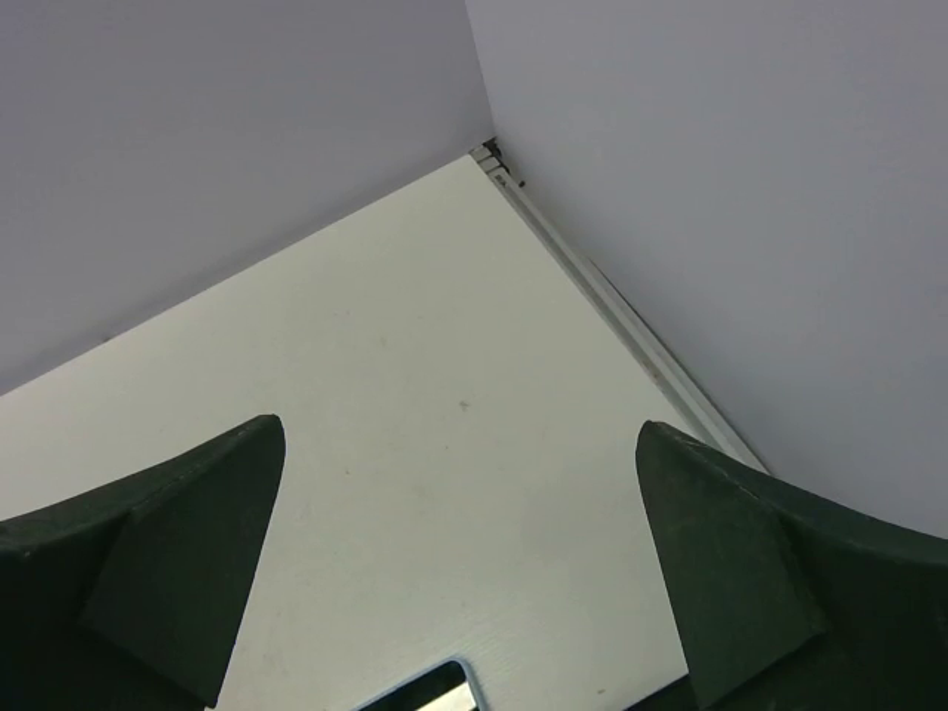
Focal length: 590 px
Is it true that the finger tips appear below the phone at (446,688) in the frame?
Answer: no
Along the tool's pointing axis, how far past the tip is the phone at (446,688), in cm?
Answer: 1.8 centimeters
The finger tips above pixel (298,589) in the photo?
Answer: yes
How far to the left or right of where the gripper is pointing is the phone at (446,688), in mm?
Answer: 18 millimeters left
